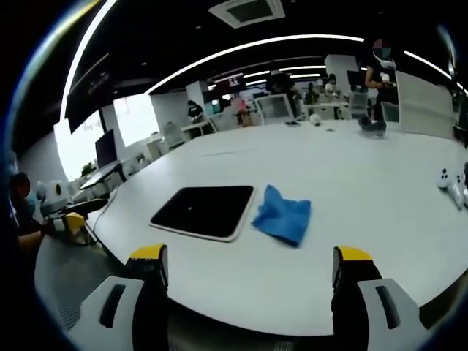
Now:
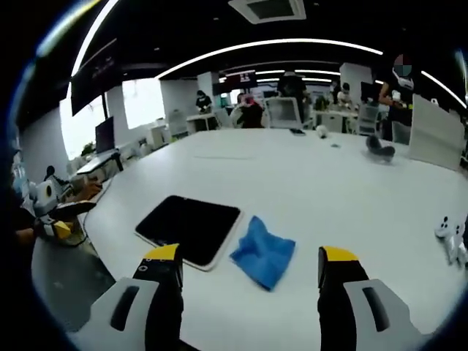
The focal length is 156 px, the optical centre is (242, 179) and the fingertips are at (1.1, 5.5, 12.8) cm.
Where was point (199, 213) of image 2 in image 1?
[214, 196]
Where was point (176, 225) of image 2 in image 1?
[192, 210]
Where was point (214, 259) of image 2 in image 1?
[236, 230]
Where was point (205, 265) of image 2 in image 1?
[227, 237]
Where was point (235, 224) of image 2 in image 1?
[250, 199]
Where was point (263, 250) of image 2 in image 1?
[282, 211]
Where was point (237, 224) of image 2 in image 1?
[252, 198]
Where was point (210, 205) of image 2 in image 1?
[223, 188]
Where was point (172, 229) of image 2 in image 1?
[188, 214]
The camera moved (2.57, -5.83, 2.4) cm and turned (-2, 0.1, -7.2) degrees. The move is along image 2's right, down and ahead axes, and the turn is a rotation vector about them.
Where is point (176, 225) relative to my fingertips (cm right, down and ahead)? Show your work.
Match in image 1: (192, 210)
Lens distortion: too large to triangulate
Depth ≈ 30.6 cm
Right of the camera ≈ -14.4 cm
Down from the camera ≈ 10.1 cm
From the fingertips = (right, down, depth) - fingertips = (-14.4, 10.1, 30.6) - (1.1, 5.5, 12.8) = (-15.5, 4.6, 17.8) cm
Between the fingers? no
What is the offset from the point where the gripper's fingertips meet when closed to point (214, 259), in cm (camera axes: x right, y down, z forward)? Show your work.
Match in image 1: (236, 230)
Lens distortion: too large to triangulate
Depth ≈ 22.8 cm
Right of the camera ≈ -4.6 cm
Down from the camera ≈ 13.2 cm
From the fingertips = (right, down, depth) - fingertips = (-4.6, 13.2, 22.8) - (1.1, 5.5, 12.8) = (-5.7, 7.7, 10.0) cm
Between the fingers? no
